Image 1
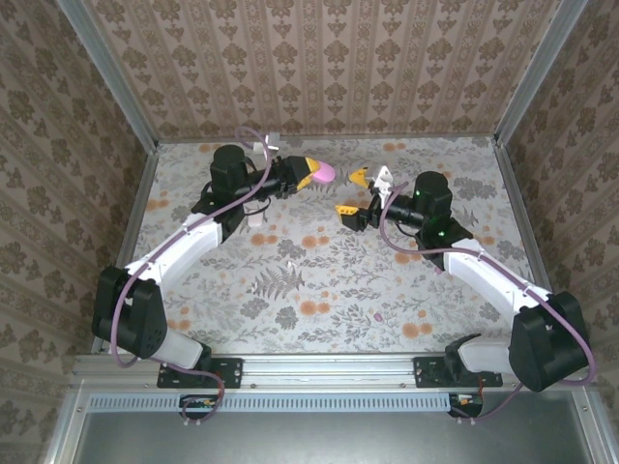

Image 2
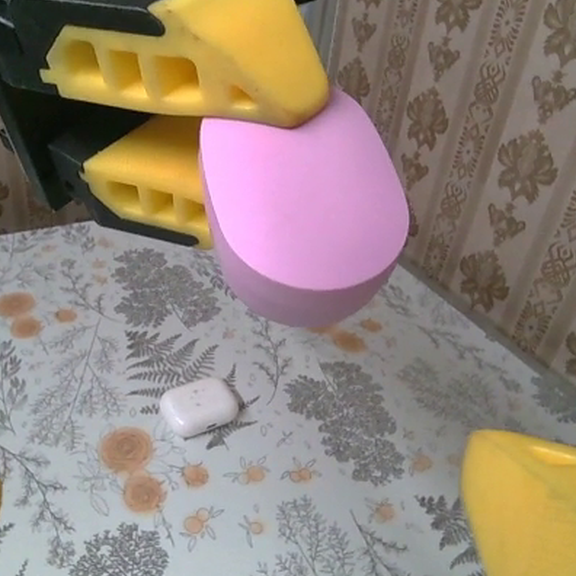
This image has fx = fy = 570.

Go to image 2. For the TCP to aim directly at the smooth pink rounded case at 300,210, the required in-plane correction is 1.4 centimetres to the right and 3.0 centimetres up.
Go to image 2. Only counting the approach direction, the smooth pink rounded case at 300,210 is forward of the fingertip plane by 3.6 centimetres.
